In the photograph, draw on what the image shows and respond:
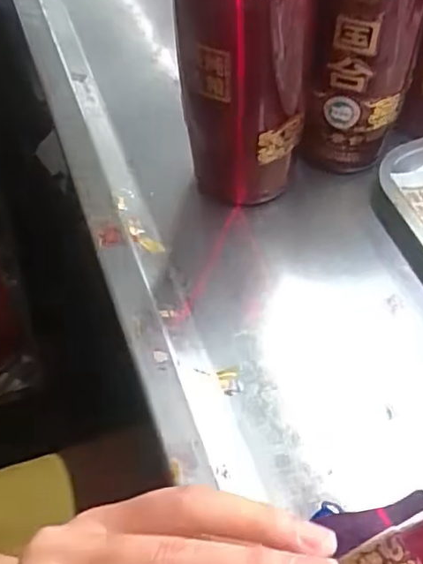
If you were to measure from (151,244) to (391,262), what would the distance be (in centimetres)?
16.9

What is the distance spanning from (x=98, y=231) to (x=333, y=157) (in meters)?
0.184

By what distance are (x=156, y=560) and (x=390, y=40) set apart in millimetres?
351

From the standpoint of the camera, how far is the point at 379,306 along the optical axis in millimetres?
411

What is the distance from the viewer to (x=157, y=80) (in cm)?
164.6

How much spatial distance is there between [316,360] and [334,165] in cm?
17.3

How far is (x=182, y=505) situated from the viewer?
0.214 meters

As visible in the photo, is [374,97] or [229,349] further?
[374,97]

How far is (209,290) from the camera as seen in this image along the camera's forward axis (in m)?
0.422

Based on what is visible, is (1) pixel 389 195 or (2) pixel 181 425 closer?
(2) pixel 181 425

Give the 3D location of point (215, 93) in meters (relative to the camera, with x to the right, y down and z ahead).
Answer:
(0.004, -0.116, 0.402)

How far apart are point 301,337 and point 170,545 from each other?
21.7 centimetres

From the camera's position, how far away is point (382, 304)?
41.2cm

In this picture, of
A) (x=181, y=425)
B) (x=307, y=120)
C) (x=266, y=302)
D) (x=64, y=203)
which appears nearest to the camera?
(x=181, y=425)

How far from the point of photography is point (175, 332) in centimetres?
40.0

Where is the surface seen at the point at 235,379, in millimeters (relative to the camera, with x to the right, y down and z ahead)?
(15, 60, 377)

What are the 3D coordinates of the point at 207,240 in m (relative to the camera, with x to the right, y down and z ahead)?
(-0.002, -0.029, 0.455)

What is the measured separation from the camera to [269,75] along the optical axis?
42.7 centimetres

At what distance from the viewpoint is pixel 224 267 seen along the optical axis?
433mm

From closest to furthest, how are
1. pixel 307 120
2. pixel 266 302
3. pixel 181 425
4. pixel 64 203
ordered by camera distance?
pixel 181 425 < pixel 266 302 < pixel 307 120 < pixel 64 203

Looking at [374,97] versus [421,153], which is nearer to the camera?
[374,97]

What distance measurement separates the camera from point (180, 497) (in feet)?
0.708

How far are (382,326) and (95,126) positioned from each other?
28.9 centimetres
